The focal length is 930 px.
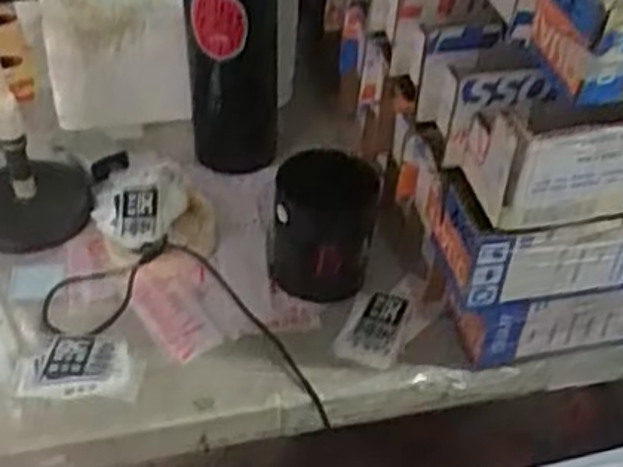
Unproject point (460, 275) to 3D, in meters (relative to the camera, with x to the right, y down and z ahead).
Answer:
(0.104, 0.029, 0.645)

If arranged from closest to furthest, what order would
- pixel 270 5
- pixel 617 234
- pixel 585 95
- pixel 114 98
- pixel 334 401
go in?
pixel 585 95 < pixel 617 234 < pixel 334 401 < pixel 270 5 < pixel 114 98

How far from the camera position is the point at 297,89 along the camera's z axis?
984 mm

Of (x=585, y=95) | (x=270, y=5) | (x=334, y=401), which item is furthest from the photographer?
(x=270, y=5)

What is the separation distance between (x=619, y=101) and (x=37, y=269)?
1.609ft

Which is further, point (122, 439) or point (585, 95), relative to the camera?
point (122, 439)

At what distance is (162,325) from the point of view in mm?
737

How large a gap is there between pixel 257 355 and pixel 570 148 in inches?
11.90

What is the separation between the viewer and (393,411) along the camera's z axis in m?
0.719

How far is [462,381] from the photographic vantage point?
0.712 metres

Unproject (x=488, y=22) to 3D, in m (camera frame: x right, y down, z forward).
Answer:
(0.124, -0.147, 0.649)

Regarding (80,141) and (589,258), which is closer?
(589,258)

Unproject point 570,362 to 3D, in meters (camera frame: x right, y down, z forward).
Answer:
(0.205, 0.102, 0.732)

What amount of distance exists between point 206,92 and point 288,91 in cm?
14.3

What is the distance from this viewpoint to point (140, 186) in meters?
0.810

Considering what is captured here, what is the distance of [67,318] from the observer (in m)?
0.746

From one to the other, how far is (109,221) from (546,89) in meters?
0.402

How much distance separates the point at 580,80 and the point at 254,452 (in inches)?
16.75

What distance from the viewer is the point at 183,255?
0.769m

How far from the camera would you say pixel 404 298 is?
76.3 centimetres

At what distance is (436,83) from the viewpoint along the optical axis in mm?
650

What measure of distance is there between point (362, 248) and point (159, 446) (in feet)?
0.720

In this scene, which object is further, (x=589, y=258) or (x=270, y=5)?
(x=270, y=5)
